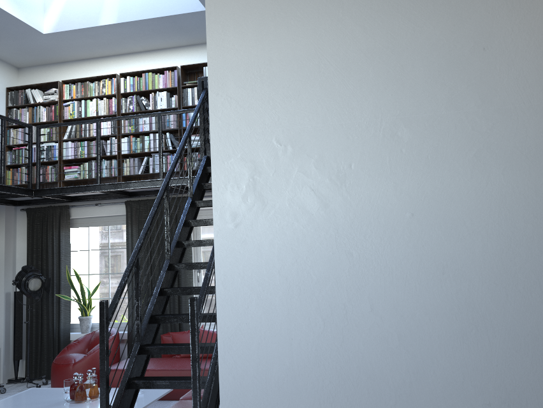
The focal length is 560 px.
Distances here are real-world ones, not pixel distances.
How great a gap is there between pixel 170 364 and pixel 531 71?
5281 mm

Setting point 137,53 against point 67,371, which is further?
point 137,53

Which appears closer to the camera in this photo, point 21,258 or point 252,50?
point 252,50

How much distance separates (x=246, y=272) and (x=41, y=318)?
617 cm

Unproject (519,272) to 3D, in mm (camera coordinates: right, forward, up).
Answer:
(1074, 2482, -297)

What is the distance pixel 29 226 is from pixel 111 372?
2.71 metres

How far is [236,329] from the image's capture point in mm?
2728

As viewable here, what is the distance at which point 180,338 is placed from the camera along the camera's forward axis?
701 centimetres

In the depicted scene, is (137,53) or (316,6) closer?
(316,6)

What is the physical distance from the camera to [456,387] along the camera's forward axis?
251 cm

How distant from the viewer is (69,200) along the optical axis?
794 cm

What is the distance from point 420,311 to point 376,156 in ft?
2.37

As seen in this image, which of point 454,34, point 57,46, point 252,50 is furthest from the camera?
point 57,46

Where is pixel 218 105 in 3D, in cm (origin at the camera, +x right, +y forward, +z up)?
(-27, 283, 50)

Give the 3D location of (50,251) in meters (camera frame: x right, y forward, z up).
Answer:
(-3.10, 7.95, -0.67)

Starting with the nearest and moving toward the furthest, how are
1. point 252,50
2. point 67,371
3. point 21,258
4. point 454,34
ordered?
point 454,34
point 252,50
point 67,371
point 21,258

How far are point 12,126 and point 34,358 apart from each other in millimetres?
3282

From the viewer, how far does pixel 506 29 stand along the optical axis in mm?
2560

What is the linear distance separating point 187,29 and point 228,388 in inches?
221

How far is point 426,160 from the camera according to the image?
8.51 ft

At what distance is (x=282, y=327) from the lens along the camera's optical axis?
268 cm

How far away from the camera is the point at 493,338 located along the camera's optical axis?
8.16 ft

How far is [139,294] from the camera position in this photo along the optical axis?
3.82 metres
